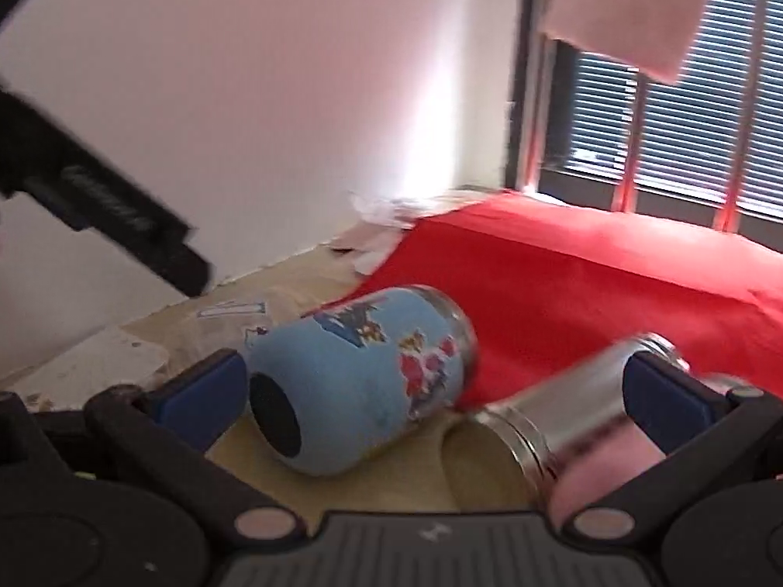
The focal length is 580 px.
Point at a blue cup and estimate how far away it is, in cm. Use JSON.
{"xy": [359, 377], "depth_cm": 25.8}
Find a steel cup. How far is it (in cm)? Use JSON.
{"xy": [560, 416], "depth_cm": 25.8}
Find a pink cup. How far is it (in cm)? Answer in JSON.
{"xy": [599, 470], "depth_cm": 20.9}
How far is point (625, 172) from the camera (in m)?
0.68
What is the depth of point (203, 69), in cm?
42.4
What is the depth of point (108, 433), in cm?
7.3
